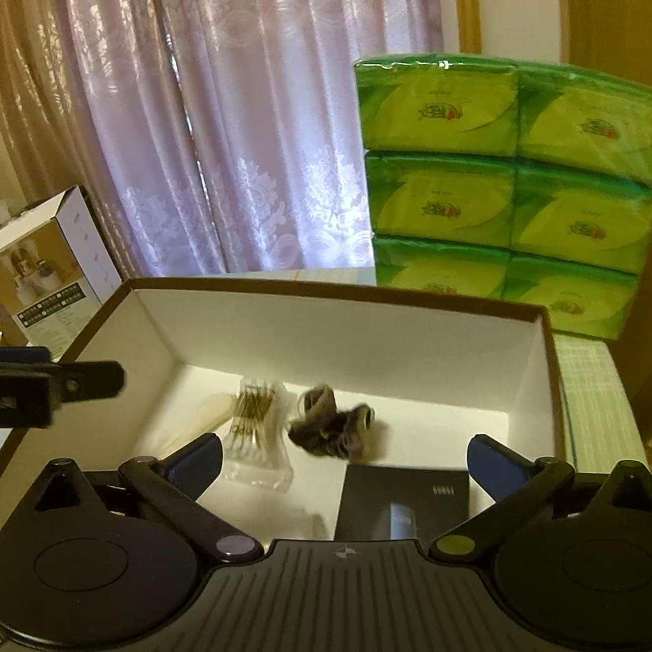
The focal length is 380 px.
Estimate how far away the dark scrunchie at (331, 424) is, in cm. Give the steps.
Actual size ≈ 5.4 cm
Edge pixels: (297, 412), (365, 438)
Size in the image = √((365 − 297)² + (438 − 412)²) = 73 px
Distance from the camera = focal length × actual size / size in the image = 380 × 5.4 / 73 = 28.1 cm
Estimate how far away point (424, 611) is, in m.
0.042
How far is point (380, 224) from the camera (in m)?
0.336
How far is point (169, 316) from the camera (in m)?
0.320
